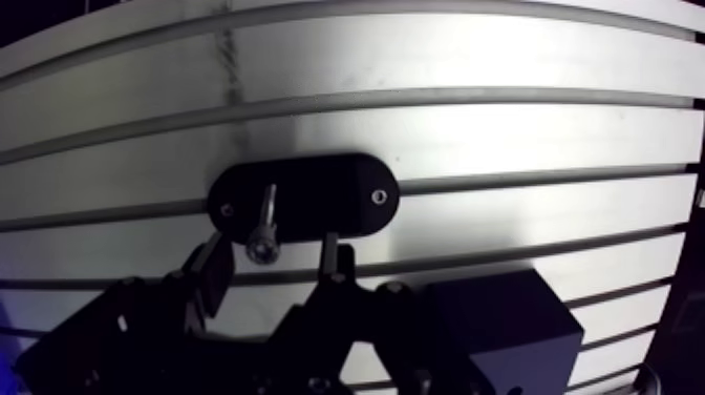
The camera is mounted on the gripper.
Does a 8 centimeters opening suffice to grasp the black oval plate across its width?
=> Yes.
Along whichever side is longest, how long is the black oval plate?
=> 10.5 centimeters.
So how far away from us is the black oval plate in this picture?
=> 21.1 centimeters.
